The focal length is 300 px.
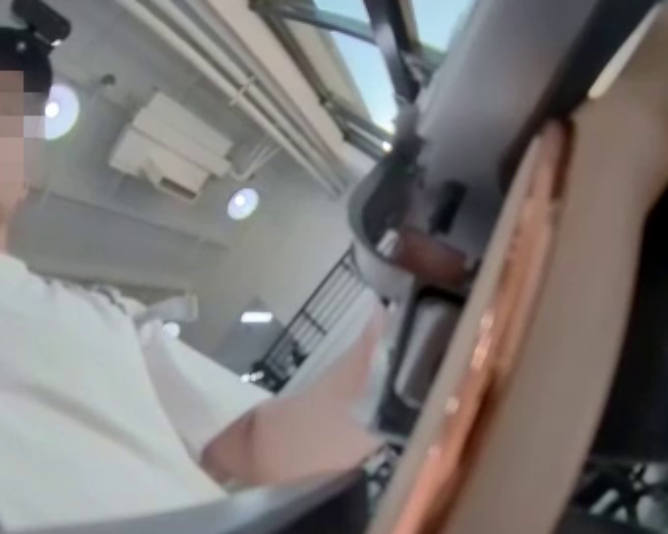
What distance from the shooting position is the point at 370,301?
5726 millimetres

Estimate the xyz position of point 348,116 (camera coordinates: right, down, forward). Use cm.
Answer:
(16.7, -213.9, 414.5)

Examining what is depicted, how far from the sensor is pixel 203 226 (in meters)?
6.166

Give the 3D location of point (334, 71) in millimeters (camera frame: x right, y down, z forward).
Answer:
(-46, -2575, 3717)

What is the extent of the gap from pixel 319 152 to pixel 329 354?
154.54 inches

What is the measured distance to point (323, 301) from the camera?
20.818ft

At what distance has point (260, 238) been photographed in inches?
268.07

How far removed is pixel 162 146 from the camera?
3691 mm

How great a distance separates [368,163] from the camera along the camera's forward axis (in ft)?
16.550

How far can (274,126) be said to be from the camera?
4.303m

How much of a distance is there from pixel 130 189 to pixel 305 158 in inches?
114.68

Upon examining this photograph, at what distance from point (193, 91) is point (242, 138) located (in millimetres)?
1231

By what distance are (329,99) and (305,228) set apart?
283.3 centimetres

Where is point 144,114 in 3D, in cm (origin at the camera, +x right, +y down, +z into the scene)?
(-225.5, -186.6, 323.8)

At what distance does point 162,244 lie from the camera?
580.0 centimetres

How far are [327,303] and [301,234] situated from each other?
1569 mm

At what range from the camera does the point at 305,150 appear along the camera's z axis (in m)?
5.047
